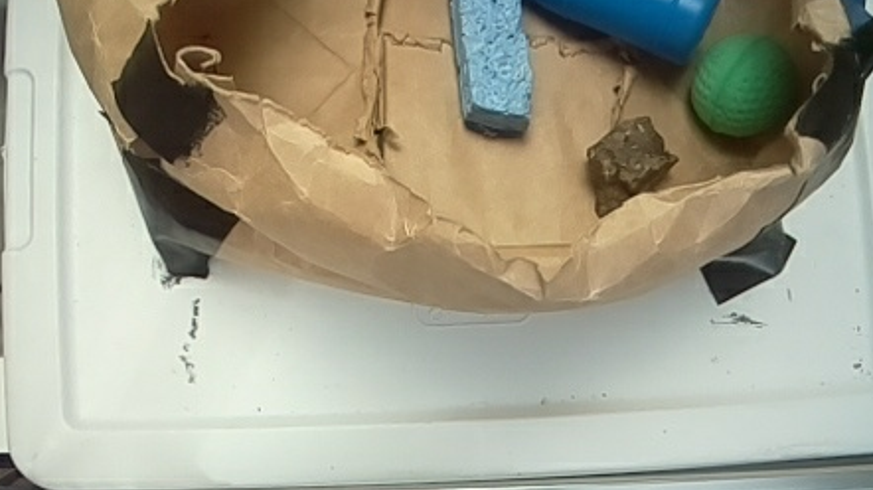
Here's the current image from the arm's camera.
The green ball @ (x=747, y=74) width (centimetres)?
4.1 cm
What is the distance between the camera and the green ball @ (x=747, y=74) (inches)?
9.8 in
